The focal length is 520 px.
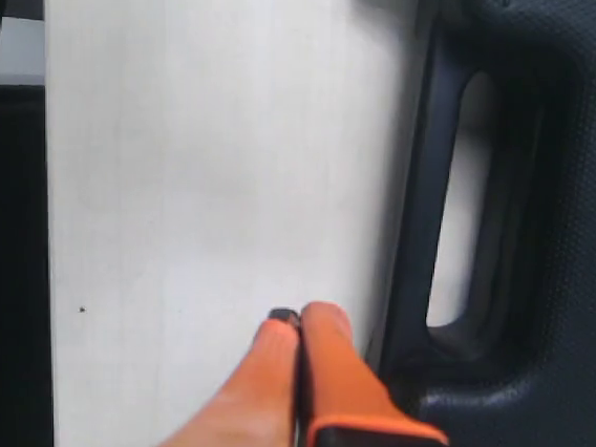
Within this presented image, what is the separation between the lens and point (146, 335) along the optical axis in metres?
0.214

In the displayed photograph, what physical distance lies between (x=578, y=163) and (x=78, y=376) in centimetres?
20.5

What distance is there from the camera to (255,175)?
0.206 metres

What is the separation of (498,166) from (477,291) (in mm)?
51

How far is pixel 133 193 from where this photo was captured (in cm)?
20.7

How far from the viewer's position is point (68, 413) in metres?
0.219

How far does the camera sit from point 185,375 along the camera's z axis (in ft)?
0.710

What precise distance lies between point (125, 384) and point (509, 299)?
0.515 feet

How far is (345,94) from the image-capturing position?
0.203 m

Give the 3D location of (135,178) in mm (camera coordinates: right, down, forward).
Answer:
(-64, -18, 206)

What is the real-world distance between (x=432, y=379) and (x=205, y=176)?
0.115 meters

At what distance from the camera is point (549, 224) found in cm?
17.8

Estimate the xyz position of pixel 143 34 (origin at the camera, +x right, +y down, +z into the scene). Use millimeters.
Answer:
(-60, -73, 199)

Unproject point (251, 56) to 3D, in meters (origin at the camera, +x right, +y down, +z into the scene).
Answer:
(-0.018, -0.065, 0.201)

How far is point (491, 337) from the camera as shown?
20.2 cm

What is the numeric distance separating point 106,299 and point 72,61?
0.310ft

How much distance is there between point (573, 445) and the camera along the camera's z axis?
7.29 inches

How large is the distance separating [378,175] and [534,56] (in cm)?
6.9
